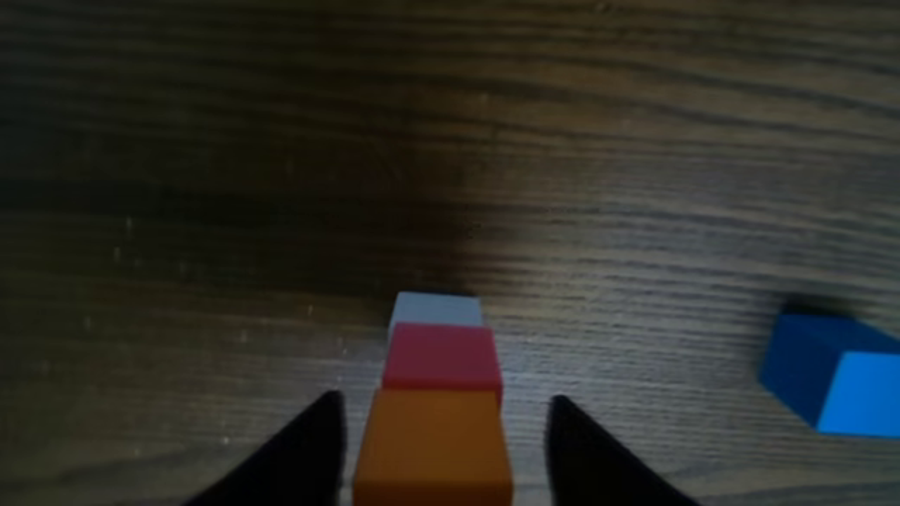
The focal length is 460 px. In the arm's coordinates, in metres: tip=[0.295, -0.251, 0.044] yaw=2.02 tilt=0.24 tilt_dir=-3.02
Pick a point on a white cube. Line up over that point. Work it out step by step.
White cube: at (435, 309)
Spot straight below the gripper: (439, 325)
Gap right in the picture: about -0.001 m
Gap up in the picture: about 0.009 m
Picture right, in the arm's axes = (cos(yaw), sin(yaw)) = (cos(2.02), sin(2.02)) = (-0.434, 0.901)
Picture up, in the arm's axes = (-sin(yaw), cos(yaw)) = (-0.901, -0.434)
Move = gap right * picture right + gap up * picture up = -0.001 * (-0.434, 0.901) + 0.009 * (-0.901, -0.434) = (-0.008, -0.005) m
New position = tip + move = (0.295, -0.251) + (-0.008, -0.005) = (0.287, -0.256) m
Distance to move = sqrt((-0.008)^2 + (-0.005)^2) = 0.009 m
Already lined up (within 0.02 m)? 0.009 < 0.02, so yes
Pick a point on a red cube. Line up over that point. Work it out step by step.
Red cube: at (442, 360)
Spot straight below the gripper: (439, 325)
Gap right in the picture: about 0.000 m
Gap up in the picture: about 0.011 m, after correcting for the viewing angle (in raw pixels, the point is below the landing spot)
Picture right, in the arm's axes = (cos(yaw), sin(yaw)) = (cos(2.02), sin(2.02)) = (-0.434, 0.901)
Picture up, in the arm's axes = (-sin(yaw), cos(yaw)) = (-0.901, -0.434)
Move = gap right * picture right + gap up * picture up = 0.000 * (-0.434, 0.901) + 0.011 * (-0.901, -0.434) = (-0.010, -0.005) m
New position = tip + move = (0.295, -0.251) + (-0.010, -0.005) = (0.285, -0.256) m
Distance to move = sqrt((-0.010)^2 + (-0.005)^2) = 0.011 m
Already lined up (within 0.02 m)? 0.011 < 0.02, so yes
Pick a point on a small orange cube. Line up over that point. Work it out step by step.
Small orange cube: at (431, 449)
Spot straight below the gripper: (439, 325)
Gap right in the picture: about -0.002 m
Gap up in the picture: about 0.009 m, after correcting for the viewing angle (in raw pixels, the point is below the landing spot)
Picture right, in the arm's axes = (cos(yaw), sin(yaw)) = (cos(2.02), sin(2.02)) = (-0.434, 0.901)
Picture up, in the arm's axes = (-sin(yaw), cos(yaw)) = (-0.901, -0.434)
Move = gap right * picture right + gap up * picture up = -0.002 * (-0.434, 0.901) + 0.009 * (-0.901, -0.434) = (-0.007, -0.006) m
New position = tip + move = (0.295, -0.251) + (-0.007, -0.006) = (0.288, -0.257) m
Distance to move = sqrt((-0.007)^2 + (-0.006)^2) = 0.009 m
Already lined up (within 0.02 m)? 0.009 < 0.02, so yes
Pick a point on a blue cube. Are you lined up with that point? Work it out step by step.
Blue cube: at (833, 373)
Spot straight below the gripper: (439, 325)
Gap right in the picture: about 0.109 m
Gap up in the picture: about -0.005 m
Picture right, in the arm's axes = (cos(yaw), sin(yaw)) = (cos(2.02), sin(2.02)) = (-0.434, 0.901)
Picture up, in the arm's axes = (-sin(yaw), cos(yaw)) = (-0.901, -0.434)
Move = gap right * picture right + gap up * picture up = 0.109 * (-0.434, 0.901) + (-0.005) * (-0.901, -0.434) = (-0.043, 0.100) m
New position = tip + move = (0.295, -0.251) + (-0.043, 0.100) = (0.252, -0.151) m
Distance to move = sqrt((-0.043)^2 + 0.100^2) = 0.109 m
Lined up (within 0.02 m)? 0.109 >= 0.02, so no
